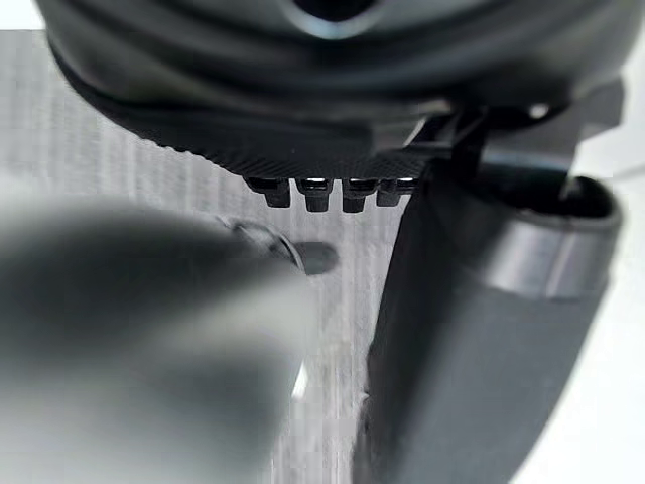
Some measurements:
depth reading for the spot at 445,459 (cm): 7
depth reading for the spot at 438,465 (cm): 7
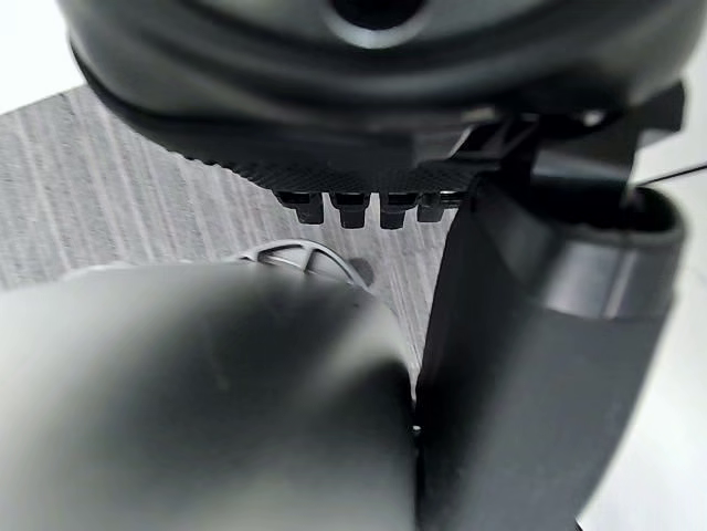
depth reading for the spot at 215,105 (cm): 5
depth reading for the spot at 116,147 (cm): 56
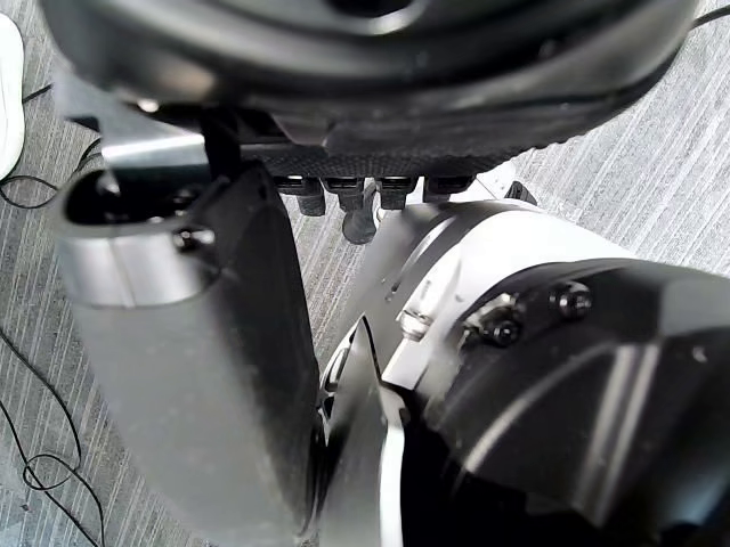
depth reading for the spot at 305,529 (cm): 8
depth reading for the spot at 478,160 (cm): 9
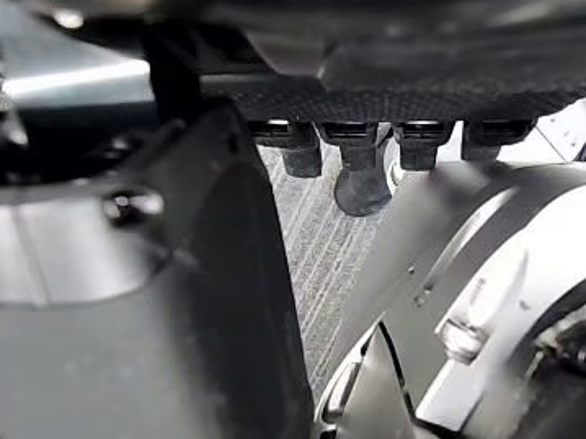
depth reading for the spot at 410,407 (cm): 9
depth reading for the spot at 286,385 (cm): 7
